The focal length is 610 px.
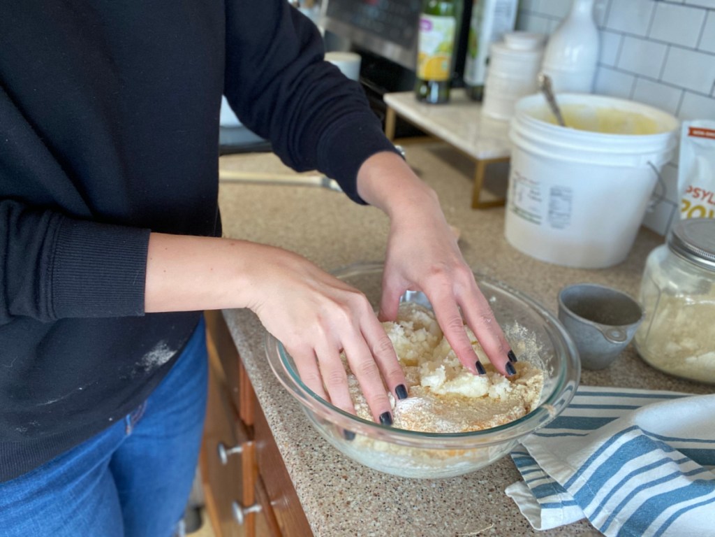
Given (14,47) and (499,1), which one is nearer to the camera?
(14,47)

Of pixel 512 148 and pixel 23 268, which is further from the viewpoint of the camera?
pixel 512 148

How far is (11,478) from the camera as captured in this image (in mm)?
620

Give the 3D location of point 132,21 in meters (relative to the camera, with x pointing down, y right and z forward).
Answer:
(-0.23, -0.21, 0.58)

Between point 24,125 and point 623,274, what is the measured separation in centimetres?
81

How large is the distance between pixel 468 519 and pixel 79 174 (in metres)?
0.47

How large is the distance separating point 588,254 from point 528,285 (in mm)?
119

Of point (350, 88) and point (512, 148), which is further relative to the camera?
point (512, 148)

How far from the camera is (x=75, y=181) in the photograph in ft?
1.87

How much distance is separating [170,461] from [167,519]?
13 centimetres

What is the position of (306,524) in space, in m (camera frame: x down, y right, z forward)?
(0.26, -0.05, 0.61)

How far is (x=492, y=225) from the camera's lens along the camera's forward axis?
1.06 metres

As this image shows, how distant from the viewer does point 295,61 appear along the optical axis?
799 millimetres

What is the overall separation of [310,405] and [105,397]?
0.27m

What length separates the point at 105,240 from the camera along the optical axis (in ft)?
1.60

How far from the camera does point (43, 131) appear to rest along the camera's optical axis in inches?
21.1

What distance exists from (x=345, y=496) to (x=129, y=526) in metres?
0.51

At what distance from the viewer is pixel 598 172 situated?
2.83ft

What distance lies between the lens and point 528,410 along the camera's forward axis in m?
0.55

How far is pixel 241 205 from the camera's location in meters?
1.07

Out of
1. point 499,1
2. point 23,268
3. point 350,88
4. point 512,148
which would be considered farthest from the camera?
point 499,1

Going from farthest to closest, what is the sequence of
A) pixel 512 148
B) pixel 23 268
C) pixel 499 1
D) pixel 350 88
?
pixel 499 1 > pixel 512 148 > pixel 350 88 > pixel 23 268

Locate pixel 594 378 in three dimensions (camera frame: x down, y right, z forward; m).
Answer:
(0.13, 0.27, 0.70)
